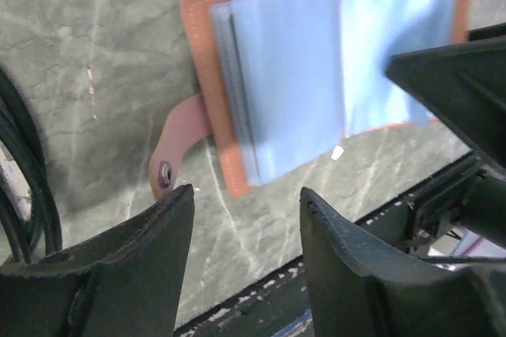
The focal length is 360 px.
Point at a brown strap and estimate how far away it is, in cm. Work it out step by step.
Position in the image: (187, 124)
Edges: (150, 181), (204, 102)
Span in pixels = √((204 - 150)² + (181 - 102)²) = 96 px
Actual span ≈ 4.3 cm
Depth = focal length · actual span / span in pixels = 360 · 4.3 / 96 = 16.1 cm
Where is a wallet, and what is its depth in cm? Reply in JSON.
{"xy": [299, 29], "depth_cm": 16.6}
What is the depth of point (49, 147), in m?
0.14
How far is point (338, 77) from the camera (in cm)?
19.4
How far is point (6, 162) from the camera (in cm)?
12.8
